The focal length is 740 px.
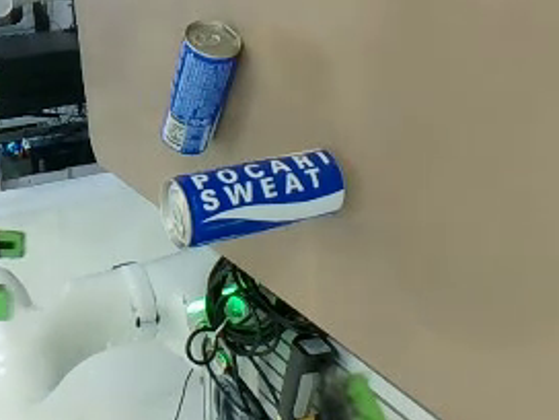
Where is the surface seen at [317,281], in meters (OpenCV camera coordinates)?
(0.033, 0.059, 0.623)

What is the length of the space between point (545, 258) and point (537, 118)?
77mm

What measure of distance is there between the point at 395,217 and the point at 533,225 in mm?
128

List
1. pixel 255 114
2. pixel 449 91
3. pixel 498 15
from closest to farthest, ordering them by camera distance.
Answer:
pixel 498 15
pixel 449 91
pixel 255 114

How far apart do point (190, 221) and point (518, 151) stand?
223mm

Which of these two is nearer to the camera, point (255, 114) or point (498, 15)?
point (498, 15)

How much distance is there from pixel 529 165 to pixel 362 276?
198 millimetres

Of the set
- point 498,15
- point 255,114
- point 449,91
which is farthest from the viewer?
point 255,114

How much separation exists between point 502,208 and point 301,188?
0.535 ft

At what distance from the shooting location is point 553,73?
1.207ft

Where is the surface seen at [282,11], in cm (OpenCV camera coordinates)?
(0.6, -15.9, 58.4)

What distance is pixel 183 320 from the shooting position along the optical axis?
1.019 meters

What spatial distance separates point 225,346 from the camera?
3.337ft

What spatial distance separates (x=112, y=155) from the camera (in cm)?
105.1

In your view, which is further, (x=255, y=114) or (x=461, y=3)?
(x=255, y=114)

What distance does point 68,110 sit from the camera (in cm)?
355.2

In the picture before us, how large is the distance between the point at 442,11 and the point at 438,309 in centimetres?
19.5

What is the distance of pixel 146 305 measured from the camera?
1005mm

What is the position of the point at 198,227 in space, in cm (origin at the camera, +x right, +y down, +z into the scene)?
(-5.5, 1.2, 50.4)

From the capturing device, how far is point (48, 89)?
3.106 meters

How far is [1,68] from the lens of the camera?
2.932m

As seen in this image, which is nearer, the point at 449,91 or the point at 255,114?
the point at 449,91

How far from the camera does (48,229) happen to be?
1.988 m
